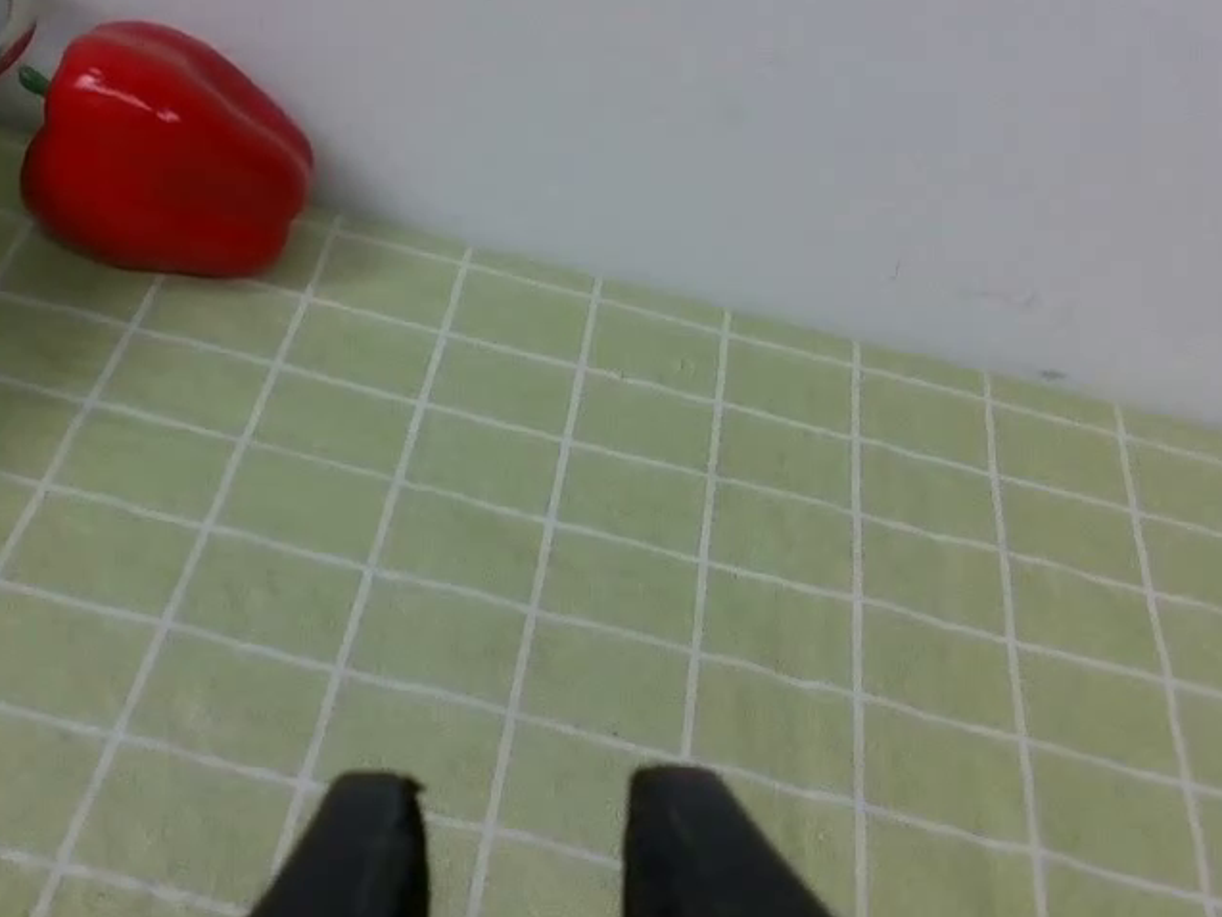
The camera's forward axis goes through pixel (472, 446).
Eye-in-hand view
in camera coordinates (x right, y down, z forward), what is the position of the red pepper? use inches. (-3.8, -3.5, 21.7)
